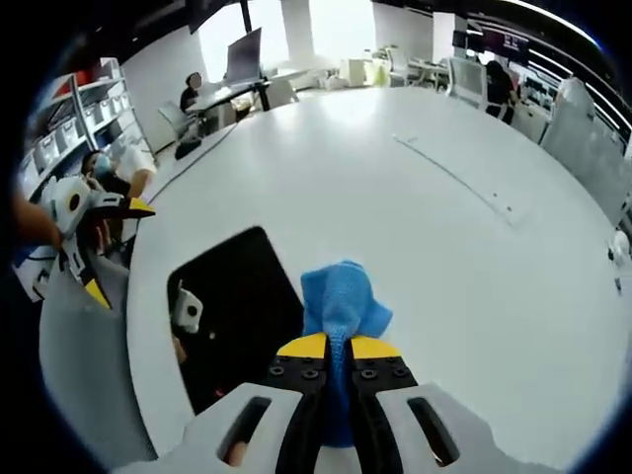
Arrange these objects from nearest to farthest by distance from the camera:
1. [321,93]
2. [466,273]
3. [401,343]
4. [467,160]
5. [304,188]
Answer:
[401,343], [466,273], [304,188], [467,160], [321,93]

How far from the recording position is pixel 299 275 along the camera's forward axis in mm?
214

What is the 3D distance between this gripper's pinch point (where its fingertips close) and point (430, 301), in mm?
101

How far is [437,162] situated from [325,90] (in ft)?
15.06

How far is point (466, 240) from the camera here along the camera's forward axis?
0.717 ft

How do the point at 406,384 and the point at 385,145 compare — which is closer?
the point at 406,384

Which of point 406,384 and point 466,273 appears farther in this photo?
point 466,273

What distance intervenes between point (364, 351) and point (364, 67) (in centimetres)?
508.5

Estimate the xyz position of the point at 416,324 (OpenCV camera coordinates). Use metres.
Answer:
(0.079, 0.076, 0.171)

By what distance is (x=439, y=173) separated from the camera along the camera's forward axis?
0.987 feet

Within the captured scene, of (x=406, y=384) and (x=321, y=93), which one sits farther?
(x=321, y=93)

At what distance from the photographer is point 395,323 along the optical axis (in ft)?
0.57

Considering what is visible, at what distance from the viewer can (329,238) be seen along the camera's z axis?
24.0cm

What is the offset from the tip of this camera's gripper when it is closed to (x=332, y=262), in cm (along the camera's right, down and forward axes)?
(-0.9, -3.4, 9.2)

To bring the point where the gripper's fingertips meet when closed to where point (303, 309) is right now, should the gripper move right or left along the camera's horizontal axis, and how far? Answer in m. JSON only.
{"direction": "left", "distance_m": 0.036}

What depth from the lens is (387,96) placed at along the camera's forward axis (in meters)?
0.62

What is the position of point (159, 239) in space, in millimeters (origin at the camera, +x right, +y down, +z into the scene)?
(-298, -5, 275)

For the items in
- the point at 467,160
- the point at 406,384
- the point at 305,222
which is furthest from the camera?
the point at 467,160

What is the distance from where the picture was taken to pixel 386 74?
267.8cm

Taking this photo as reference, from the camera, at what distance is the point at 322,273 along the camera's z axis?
0.13 m

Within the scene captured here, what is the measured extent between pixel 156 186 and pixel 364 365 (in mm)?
627

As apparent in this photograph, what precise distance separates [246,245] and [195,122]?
8.839ft

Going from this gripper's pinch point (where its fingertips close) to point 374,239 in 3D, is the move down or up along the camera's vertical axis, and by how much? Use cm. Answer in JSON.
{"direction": "up", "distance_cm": 5.8}

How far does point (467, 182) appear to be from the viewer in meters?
0.28

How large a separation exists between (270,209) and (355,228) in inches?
4.77

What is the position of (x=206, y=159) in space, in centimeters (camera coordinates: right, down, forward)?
(-31.0, -20.8, 42.9)

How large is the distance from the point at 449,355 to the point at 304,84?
5.27 m
